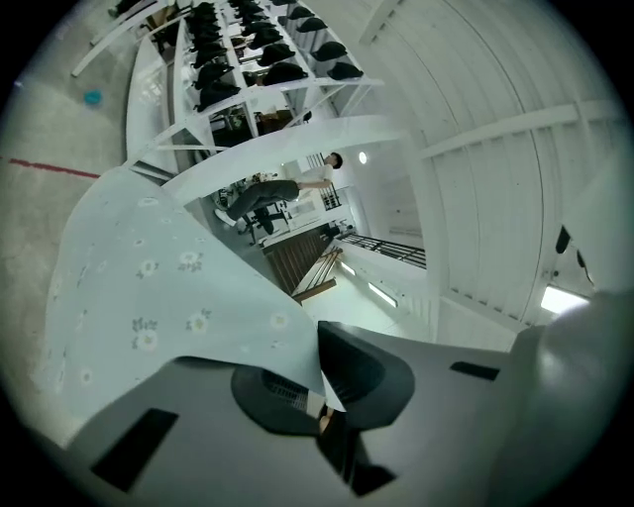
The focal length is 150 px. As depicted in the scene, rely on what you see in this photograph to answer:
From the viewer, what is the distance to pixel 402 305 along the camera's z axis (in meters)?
3.390

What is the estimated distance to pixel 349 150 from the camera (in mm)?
6526

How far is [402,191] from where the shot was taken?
5437 millimetres

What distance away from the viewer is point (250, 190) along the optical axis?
1548mm

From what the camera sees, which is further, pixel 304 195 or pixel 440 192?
pixel 304 195

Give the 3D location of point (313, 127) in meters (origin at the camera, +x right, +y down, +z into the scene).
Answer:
(-0.018, -1.065, 1.084)

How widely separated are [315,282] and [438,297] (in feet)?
9.232

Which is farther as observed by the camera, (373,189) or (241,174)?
(373,189)

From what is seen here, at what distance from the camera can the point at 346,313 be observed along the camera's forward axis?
4041mm

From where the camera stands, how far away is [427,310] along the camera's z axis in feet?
8.306

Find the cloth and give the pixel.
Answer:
(167, 287)

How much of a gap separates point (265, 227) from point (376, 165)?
6.114m

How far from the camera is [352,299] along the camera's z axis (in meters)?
4.474

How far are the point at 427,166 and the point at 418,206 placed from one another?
508mm

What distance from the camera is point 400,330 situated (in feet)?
9.510

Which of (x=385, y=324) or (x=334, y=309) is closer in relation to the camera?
(x=385, y=324)

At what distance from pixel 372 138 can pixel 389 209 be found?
6.055m

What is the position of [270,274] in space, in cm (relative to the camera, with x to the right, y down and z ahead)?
(-91.4, 49.5, 298.7)
